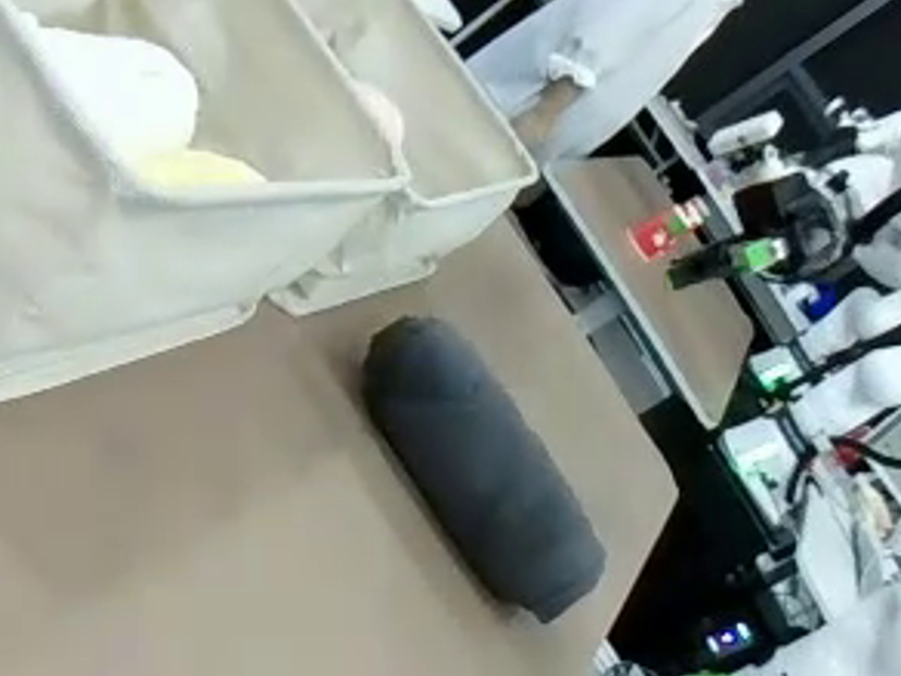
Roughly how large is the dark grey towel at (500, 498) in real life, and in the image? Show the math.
Real size: about 21.0 cm
Endpoints: (389, 326), (570, 606)
Size in the image = sqrt((570 - 389)^2 + (606 - 326)^2) = 333 px
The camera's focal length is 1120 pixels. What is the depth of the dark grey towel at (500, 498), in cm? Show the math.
Depth = focal length * real size / size in the image = 1120 * 21.0 / 333 = 70.6 cm
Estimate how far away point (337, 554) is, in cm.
60.4
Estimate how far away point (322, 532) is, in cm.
60.6
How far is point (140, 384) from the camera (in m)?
0.549
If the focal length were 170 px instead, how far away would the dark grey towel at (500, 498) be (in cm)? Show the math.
Depth = focal length * real size / size in the image = 170 * 21.0 / 333 = 10.7 cm
